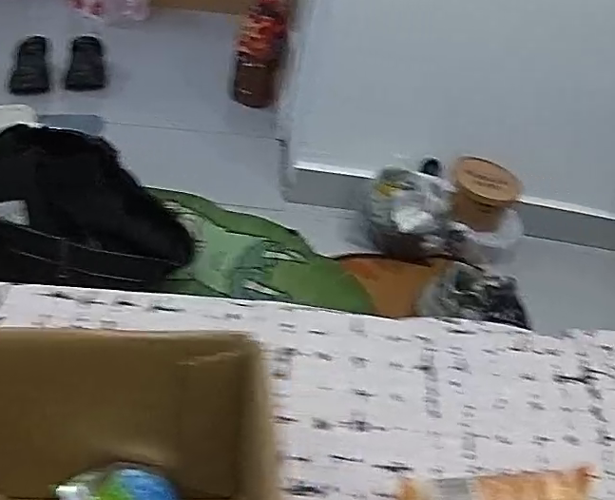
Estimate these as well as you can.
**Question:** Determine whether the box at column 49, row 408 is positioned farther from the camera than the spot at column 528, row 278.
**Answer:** no

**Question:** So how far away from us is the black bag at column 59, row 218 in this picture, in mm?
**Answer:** 933 mm, roughly.

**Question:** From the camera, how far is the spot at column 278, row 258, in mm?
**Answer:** I'd say 1227 mm.

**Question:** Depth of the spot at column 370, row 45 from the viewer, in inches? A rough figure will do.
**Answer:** Around 50 in.

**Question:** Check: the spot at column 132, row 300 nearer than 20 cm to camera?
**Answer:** no

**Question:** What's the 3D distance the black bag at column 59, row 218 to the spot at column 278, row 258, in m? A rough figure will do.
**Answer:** About 0.42 m apart.

